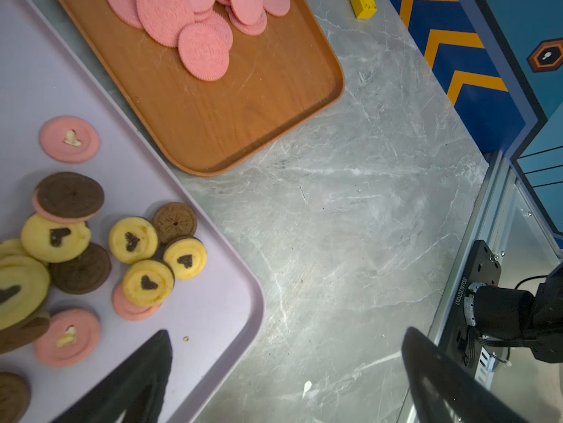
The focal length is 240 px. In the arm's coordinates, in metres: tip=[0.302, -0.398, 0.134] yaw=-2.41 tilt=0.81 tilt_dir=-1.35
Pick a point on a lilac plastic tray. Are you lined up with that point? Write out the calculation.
Lilac plastic tray: pixel (13, 73)
Going straight down, the gripper lands at: (226, 301)
Offset right in the image ≈ -0.148 m
Offset up in the image ≈ 0.144 m
Image right, in the arm's axes = (cos(yaw), sin(yaw)) = (cos(-2.41), sin(-2.41)) = (-0.744, -0.668)
Image up, in the arm's axes = (-sin(yaw), cos(yaw)) = (0.668, -0.744)
Move = offset right × image right + offset up × image up = -0.148 × (-0.744, -0.668) + 0.144 × (0.668, -0.744) = (0.206, -0.008) m
New position = tip + move = (0.302, -0.398) + (0.206, -0.008) = (0.508, -0.406) m
Distance to move = √(0.206² + (-0.008)²) = 0.206 m
Lined up (within 0.02 m)? 0.206 ≥ 0.02, so no
